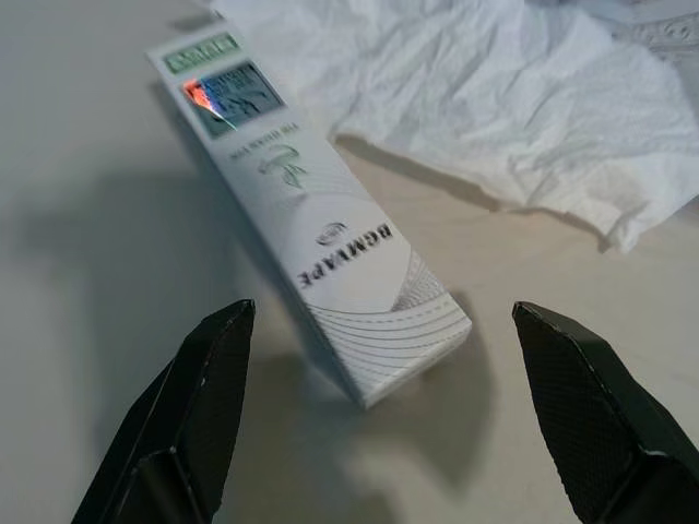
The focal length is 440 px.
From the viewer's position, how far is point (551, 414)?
0.300 ft

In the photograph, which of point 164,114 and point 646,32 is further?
point 646,32

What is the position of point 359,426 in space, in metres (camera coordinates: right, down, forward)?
(0.003, 0.045, 0.120)

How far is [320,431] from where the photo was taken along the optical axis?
11.9 centimetres

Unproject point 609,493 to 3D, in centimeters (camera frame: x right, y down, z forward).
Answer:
(4.0, 3.6, 7.0)

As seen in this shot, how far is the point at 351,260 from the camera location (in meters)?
0.11

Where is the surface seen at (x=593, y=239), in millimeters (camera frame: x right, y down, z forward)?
(80, -6, 148)

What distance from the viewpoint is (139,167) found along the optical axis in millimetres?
152

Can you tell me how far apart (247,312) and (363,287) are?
1.10 inches

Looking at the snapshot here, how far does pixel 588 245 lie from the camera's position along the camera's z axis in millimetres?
148

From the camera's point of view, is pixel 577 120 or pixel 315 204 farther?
pixel 577 120

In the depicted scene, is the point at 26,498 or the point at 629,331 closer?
the point at 26,498

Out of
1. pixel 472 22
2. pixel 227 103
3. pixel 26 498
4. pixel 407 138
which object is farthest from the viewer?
pixel 472 22

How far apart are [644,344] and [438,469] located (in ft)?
0.24

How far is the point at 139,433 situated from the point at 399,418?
7.3 centimetres

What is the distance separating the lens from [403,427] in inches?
4.75

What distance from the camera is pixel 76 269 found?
13.4 centimetres

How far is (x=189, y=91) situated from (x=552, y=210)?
0.12m

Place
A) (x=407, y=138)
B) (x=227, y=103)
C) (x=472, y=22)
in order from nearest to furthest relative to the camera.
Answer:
(x=227, y=103) → (x=407, y=138) → (x=472, y=22)

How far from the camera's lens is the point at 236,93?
0.14 m

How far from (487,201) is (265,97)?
7.9 centimetres

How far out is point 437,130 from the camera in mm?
156

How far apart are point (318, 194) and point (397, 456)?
0.235ft
